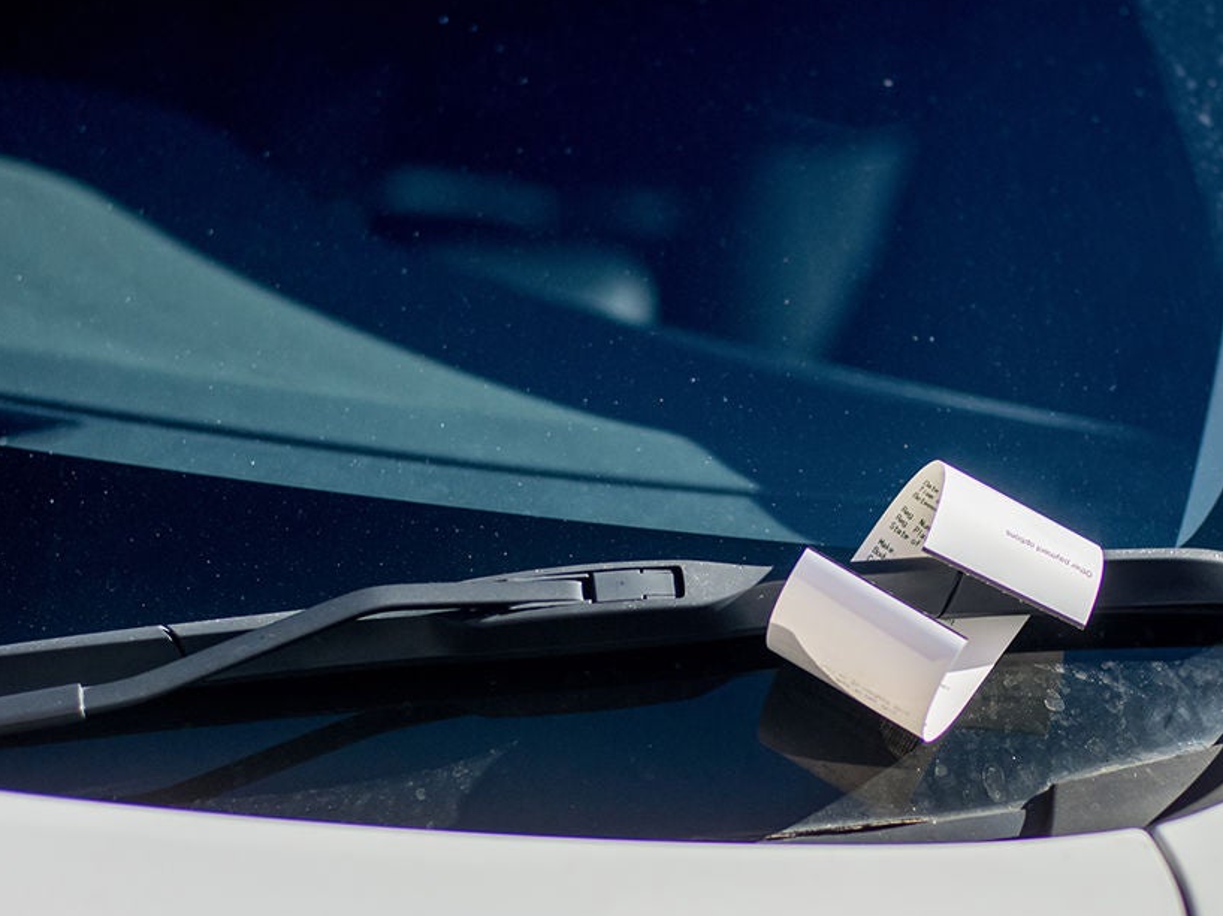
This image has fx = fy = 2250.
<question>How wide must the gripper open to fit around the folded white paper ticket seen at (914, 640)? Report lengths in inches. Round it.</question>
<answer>About 3 in across.</answer>
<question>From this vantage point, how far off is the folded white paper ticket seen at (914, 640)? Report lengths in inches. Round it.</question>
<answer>35 in.</answer>
